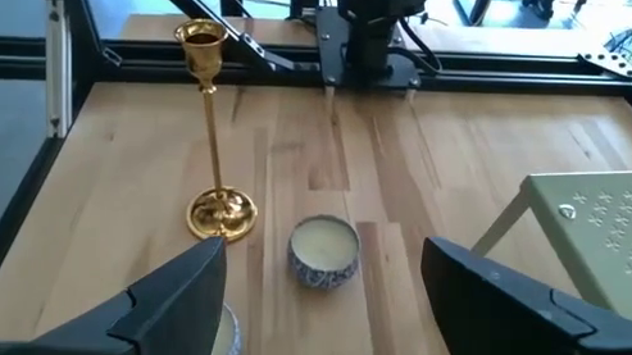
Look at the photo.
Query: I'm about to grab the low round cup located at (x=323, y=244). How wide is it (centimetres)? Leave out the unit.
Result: 5.9
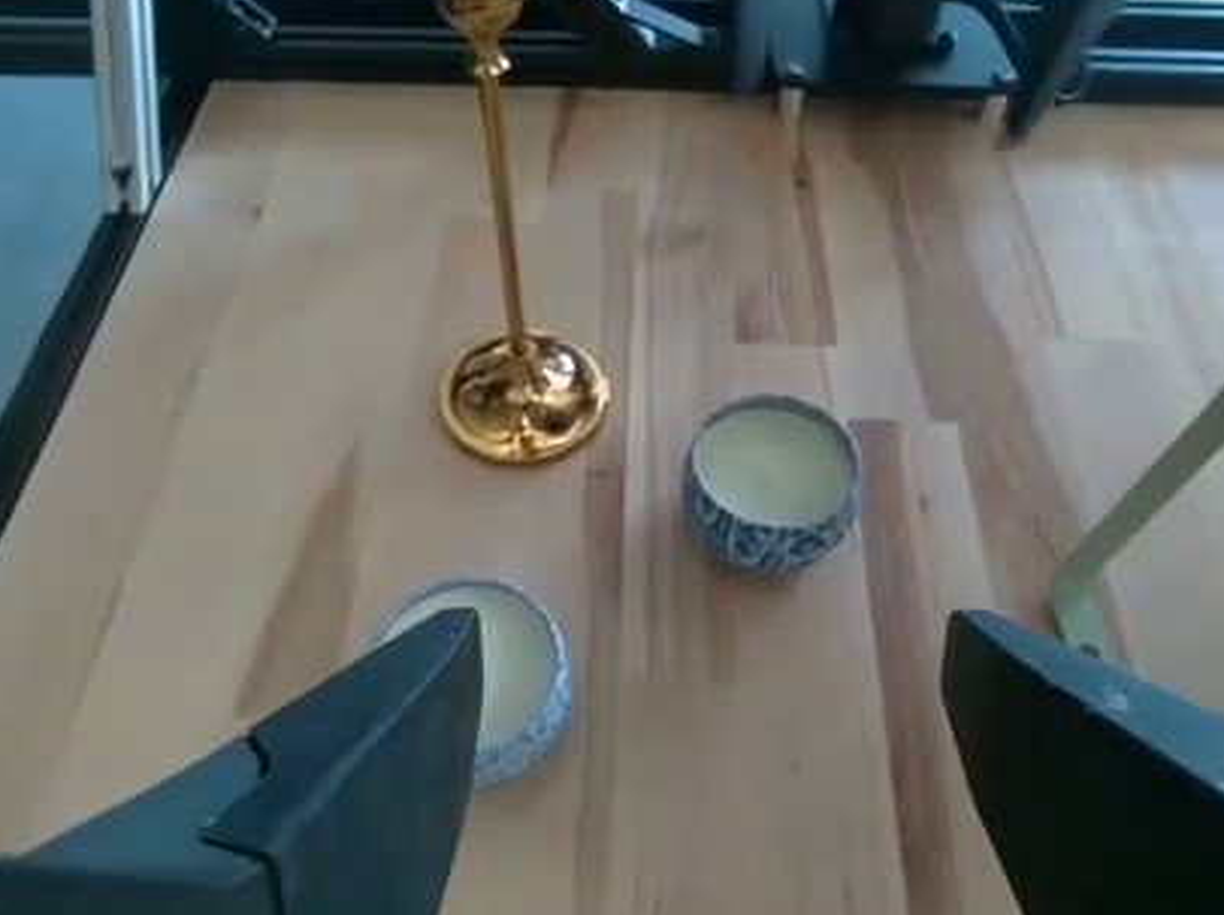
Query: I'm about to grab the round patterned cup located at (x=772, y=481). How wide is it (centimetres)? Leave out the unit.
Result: 6.0
